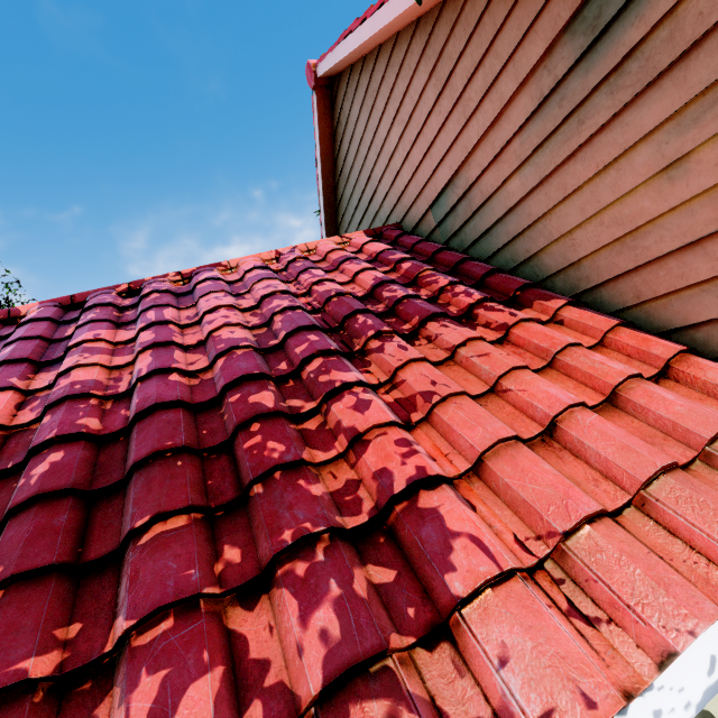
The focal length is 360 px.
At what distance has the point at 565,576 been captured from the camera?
140cm

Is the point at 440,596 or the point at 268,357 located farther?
the point at 268,357

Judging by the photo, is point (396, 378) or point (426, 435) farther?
point (396, 378)

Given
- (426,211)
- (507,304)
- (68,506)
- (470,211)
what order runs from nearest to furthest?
(68,506), (507,304), (470,211), (426,211)

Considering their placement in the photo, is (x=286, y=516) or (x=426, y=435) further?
(x=426, y=435)

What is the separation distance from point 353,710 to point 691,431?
1983 millimetres

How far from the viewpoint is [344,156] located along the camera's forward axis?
6160 mm

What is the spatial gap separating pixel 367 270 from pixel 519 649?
3.31 meters

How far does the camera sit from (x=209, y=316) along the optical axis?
3291 millimetres

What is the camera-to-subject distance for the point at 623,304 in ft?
9.06

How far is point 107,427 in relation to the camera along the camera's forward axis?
226 cm

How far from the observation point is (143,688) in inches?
45.5

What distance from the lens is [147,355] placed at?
281 cm

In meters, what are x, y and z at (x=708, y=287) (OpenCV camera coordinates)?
(2.21, -0.45, 2.27)

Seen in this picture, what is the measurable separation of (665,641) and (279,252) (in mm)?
4659

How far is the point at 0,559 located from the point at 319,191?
22.9 feet

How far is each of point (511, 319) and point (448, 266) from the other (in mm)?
1346

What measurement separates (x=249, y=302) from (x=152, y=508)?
2333 mm

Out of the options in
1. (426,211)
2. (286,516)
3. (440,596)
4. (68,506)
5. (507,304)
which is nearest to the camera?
(440,596)

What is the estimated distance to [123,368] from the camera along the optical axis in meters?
2.86

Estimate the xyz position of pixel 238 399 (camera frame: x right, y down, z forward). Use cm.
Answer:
(-77, 26, 229)

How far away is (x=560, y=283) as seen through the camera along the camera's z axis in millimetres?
3201

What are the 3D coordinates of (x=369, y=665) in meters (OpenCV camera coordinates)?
(0.03, 1.00, 1.17)
